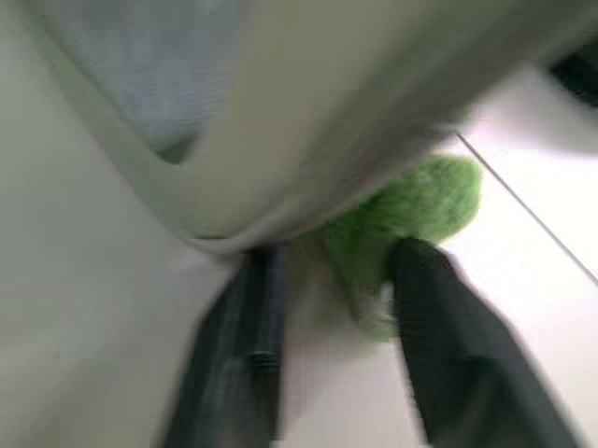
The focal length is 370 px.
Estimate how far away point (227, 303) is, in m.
0.07
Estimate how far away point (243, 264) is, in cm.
7.0
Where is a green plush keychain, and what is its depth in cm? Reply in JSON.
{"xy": [433, 200], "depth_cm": 8.8}
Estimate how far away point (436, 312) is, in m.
0.07
